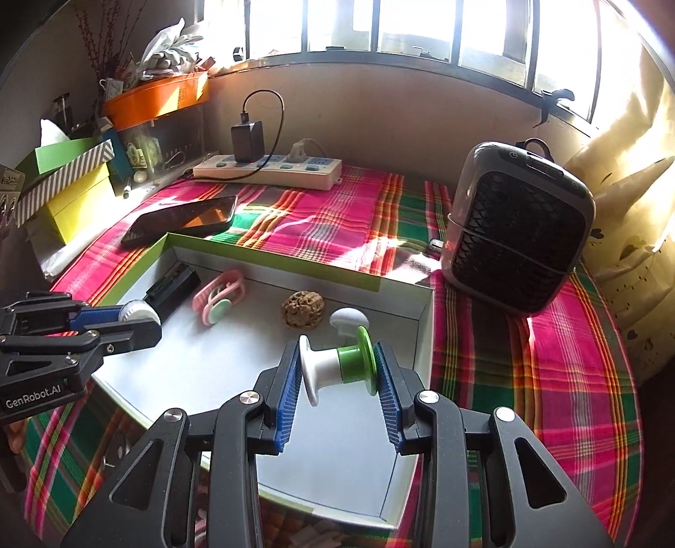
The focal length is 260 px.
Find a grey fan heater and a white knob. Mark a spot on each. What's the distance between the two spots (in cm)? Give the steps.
Grey fan heater: at (517, 228), depth ≈ 15.0 cm
White knob: at (348, 319), depth ≈ 16.2 cm
Gap across the image ≈ 13.6 cm
Depth gap = 16.2 - 15.0 = 1.2 cm
Distance = sqrt(gap across the image^2 + depth gap^2) = sqrt(13.6^2 + 1.2^2) = 13.7 cm
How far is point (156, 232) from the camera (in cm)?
25.3
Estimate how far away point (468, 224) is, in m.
0.173
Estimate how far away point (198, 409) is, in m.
0.135
